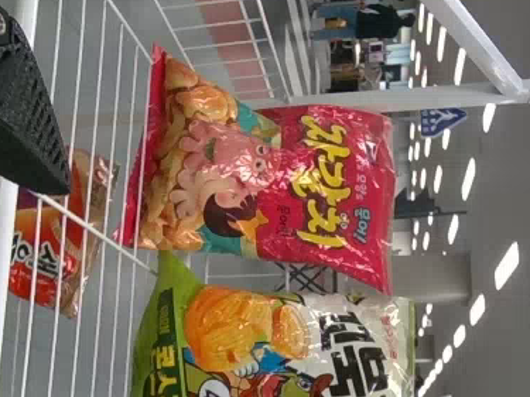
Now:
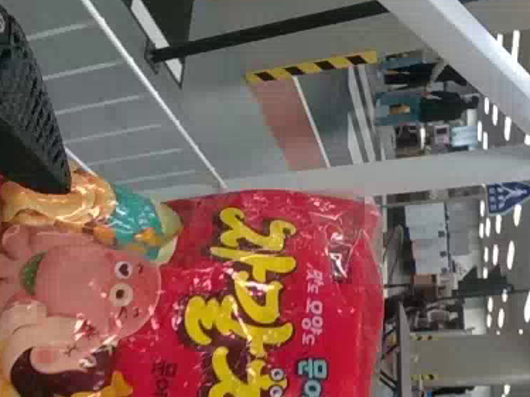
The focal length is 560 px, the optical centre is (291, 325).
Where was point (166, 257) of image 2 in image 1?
[277, 144]
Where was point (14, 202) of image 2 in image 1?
[190, 106]
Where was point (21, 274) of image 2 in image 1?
[204, 150]
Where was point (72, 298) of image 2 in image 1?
[234, 165]
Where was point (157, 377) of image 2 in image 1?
[280, 214]
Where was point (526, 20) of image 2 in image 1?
out of view
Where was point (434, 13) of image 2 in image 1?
[449, 11]
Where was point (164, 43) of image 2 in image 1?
out of view
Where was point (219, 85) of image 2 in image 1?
out of view
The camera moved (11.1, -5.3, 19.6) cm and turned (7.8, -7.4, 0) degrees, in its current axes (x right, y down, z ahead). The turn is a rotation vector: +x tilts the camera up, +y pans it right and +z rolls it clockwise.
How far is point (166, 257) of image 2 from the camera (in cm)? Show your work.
In image 1: (277, 144)
Lens distortion: small
Corrected for the turn = (277, 144) rotated by (-7.8, 7.4, 0) degrees = (349, 225)
Disparity in x = 349 - 166 = 183 px
Pixels from centre = 349 - 291 = 58 px
Depth = (focal length × move right - pixels from centre × move ahead) / disparity = (560 × 11.1 - 58 × 19.6) / 183 = (6216 - 1136.8) / 183 = 5079.2 / 183 = 27.8 cm
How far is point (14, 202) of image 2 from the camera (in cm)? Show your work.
In image 1: (190, 106)
Lens distortion: small
Corrected for the turn = (190, 106) rotated by (-7.8, 7.4, 0) degrees = (266, 192)
Disparity in x = 266 - 14 = 252 px
Pixels from centre = 266 - 291 = -25 px
Depth = (focal length × move right - pixels from centre × move ahead) / disparity = (560 × 11.1 - (-25) × 19.6) / 252 = (6216 - (-490)) / 252 = 6706 / 252 = 26.6 cm
